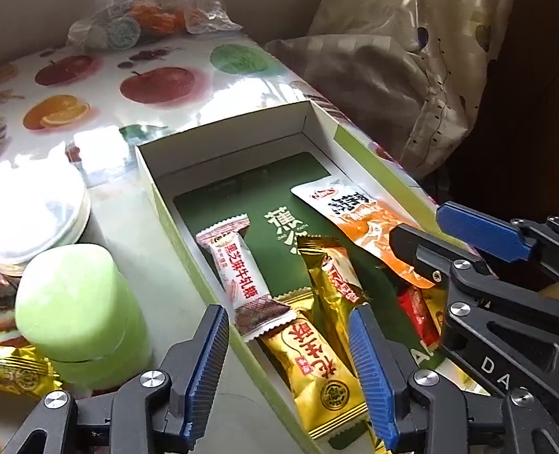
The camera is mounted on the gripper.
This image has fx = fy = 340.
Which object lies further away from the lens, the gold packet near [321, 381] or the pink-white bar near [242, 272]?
pink-white bar

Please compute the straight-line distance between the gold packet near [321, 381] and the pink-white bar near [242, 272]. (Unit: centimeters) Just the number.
6.9

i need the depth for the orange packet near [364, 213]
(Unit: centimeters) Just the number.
21.7

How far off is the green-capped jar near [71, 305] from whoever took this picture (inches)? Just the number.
4.3

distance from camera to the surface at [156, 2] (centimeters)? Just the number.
33.9

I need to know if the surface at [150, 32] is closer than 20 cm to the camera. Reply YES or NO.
NO

